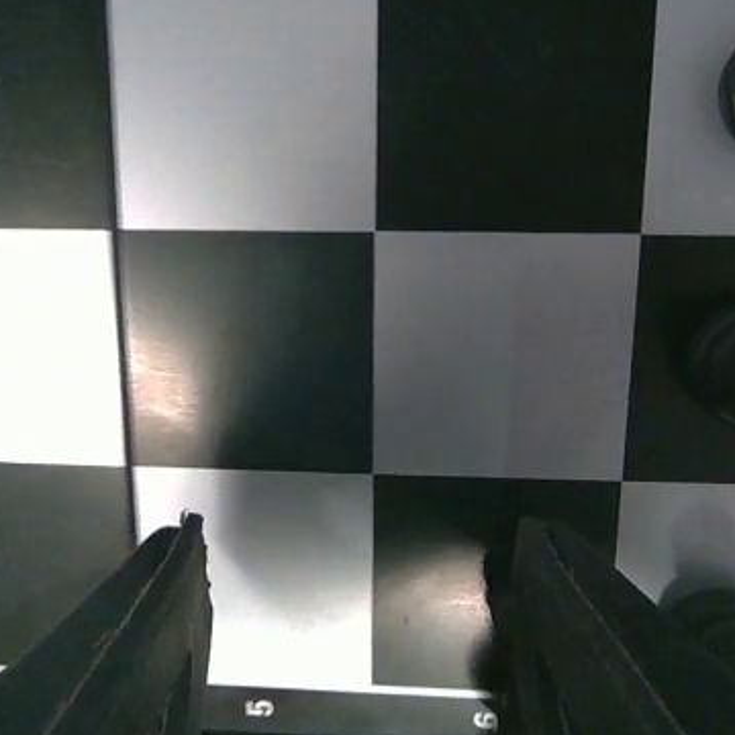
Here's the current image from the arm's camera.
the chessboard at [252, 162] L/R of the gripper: Left.
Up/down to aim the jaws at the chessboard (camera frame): Up.
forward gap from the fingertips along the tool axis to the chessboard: 0.022 m.
